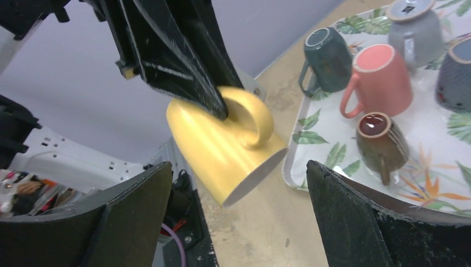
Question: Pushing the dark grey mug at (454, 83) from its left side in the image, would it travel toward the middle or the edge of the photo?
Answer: the edge

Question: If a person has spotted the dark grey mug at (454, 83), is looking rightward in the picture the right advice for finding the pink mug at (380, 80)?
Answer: no

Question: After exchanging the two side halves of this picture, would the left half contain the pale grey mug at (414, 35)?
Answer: yes

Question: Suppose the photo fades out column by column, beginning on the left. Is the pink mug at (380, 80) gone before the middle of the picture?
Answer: no

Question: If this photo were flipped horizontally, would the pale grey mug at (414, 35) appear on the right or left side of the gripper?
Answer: left

